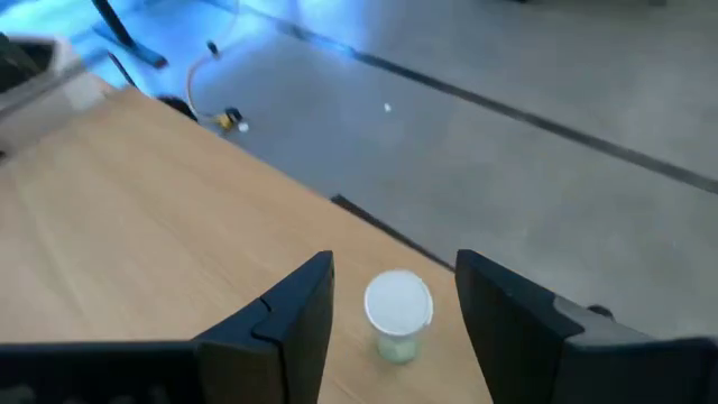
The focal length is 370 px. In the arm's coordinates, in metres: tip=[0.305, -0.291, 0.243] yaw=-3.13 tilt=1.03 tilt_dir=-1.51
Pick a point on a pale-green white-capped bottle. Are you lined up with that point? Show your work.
Pale-green white-capped bottle: pixel (397, 312)
Going straight down, the gripper lands at: (401, 313)
Error right in the picture ≈ -0.001 m
Error up in the picture ≈ 0.001 m
Picture right, in the arm's axes = (cos(yaw), sin(yaw)) = (cos(-3.13), sin(-3.13)) = (-1.000, -0.012)
Picture up, in the arm's axes = (-sin(yaw), cos(yaw)) = (0.012, -1.000)
Move = error right × picture right + error up × picture up = -0.001 × (-1.000, -0.012) + 0.001 × (0.012, -1.000) = (0.001, -0.001) m
Target = tip + move = (0.305, -0.291) + (0.001, -0.001) = (0.306, -0.292) m
Length of the move = √(0.001² + (-0.001)²) = 0.001 m
Lined up (within 0.02 m)? 0.001 < 0.02, so yes
